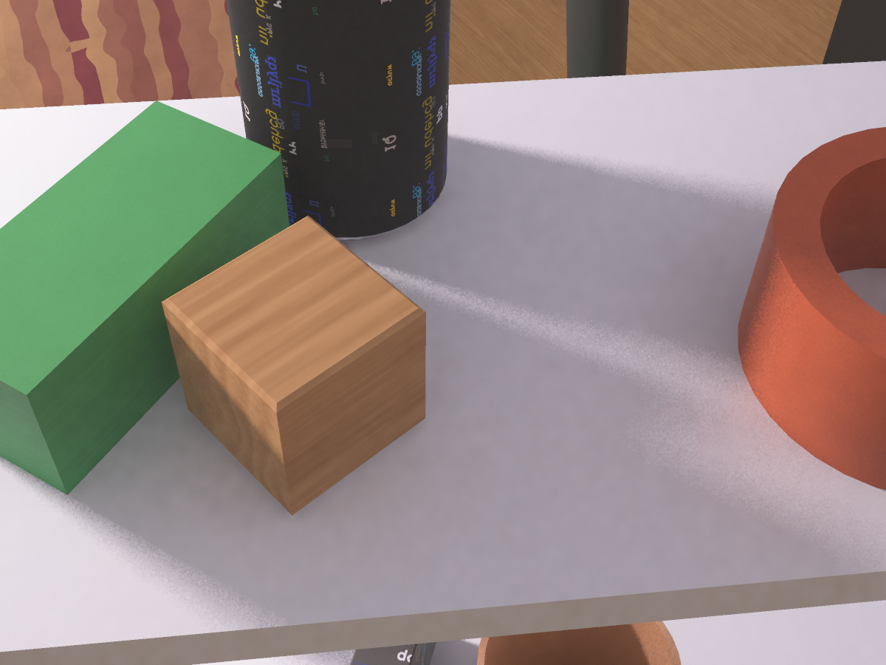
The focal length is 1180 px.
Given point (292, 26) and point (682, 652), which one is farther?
point (682, 652)

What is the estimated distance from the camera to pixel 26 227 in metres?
0.325

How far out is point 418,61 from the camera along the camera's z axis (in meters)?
0.340

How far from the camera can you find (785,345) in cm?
32.2

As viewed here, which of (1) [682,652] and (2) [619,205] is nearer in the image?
(2) [619,205]

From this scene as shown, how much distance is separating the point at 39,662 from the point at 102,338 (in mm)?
83

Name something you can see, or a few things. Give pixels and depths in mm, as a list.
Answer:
- cube (300,360): 290 mm

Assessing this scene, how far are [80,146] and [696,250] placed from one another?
0.216 m

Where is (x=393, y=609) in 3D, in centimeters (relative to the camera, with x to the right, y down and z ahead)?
(-1.2, 7.0, 29.9)

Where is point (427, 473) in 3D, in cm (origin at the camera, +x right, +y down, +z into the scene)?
(-0.4, 3.9, 32.7)

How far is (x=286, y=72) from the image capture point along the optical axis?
1.097 feet

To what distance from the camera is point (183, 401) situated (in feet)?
1.122

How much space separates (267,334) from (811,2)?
305.8cm

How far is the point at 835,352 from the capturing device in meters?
0.305

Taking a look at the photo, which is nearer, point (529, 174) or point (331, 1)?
point (331, 1)

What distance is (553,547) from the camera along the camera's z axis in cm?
31.2

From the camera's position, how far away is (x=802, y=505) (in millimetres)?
322

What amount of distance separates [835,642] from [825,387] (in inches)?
13.84
